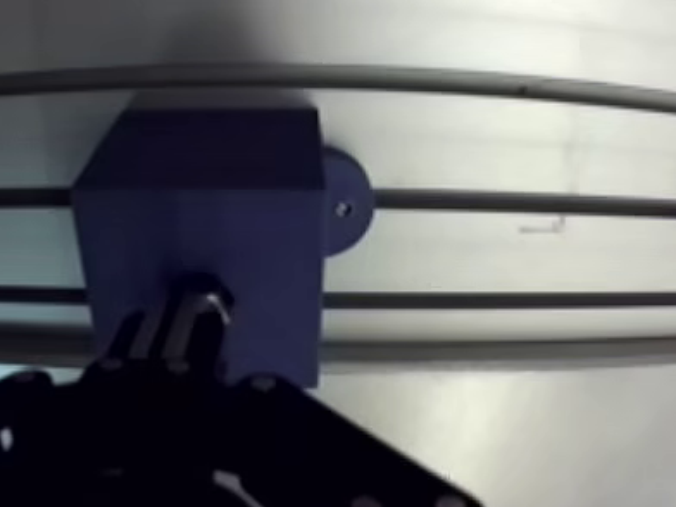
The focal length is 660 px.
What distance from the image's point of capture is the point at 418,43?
23.2 centimetres

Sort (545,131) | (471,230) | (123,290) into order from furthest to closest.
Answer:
(471,230)
(545,131)
(123,290)

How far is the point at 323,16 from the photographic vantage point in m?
0.224

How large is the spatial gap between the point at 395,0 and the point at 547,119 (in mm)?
77

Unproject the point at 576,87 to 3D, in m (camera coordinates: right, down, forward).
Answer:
(0.097, -0.067, 0.248)

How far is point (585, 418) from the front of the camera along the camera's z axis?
1.069ft

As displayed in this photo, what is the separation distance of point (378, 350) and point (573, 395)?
106mm

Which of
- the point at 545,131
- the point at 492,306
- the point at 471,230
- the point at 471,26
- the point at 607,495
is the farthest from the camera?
the point at 607,495

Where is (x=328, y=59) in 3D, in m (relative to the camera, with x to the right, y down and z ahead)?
(-0.003, -0.070, 0.233)

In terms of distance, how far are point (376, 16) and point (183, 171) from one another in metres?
0.091

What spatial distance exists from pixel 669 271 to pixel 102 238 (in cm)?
25.4

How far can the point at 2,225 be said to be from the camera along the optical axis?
25.9 cm

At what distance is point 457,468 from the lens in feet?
1.114

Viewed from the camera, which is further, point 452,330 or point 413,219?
point 452,330

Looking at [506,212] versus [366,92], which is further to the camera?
[506,212]

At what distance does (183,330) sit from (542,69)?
16.7cm

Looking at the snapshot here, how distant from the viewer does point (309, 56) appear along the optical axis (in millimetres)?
231

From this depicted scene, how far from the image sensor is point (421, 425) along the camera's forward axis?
0.320 m

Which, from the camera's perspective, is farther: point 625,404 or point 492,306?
point 625,404

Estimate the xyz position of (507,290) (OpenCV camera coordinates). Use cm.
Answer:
(7.6, 1.7, 29.1)

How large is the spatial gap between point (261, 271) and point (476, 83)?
116 mm

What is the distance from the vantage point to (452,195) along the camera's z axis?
271 mm

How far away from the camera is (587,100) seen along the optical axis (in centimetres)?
24.9
